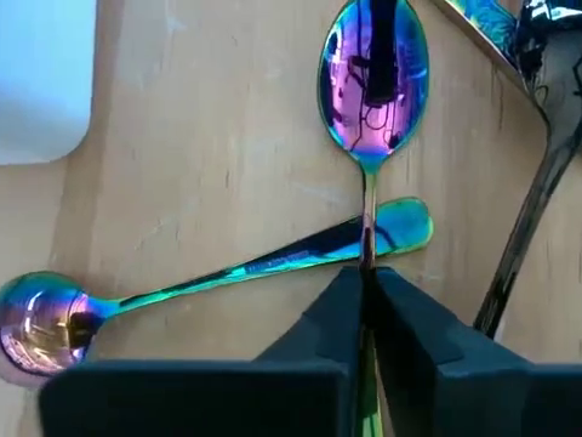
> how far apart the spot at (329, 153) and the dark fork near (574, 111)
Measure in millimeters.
64 millimeters
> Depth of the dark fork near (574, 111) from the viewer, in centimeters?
9.3 centimeters
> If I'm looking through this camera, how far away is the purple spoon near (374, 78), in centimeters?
10.4 centimeters
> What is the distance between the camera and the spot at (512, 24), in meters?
0.109 meters
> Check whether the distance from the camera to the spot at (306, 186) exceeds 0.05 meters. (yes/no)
yes
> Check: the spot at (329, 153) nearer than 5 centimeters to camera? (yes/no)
no
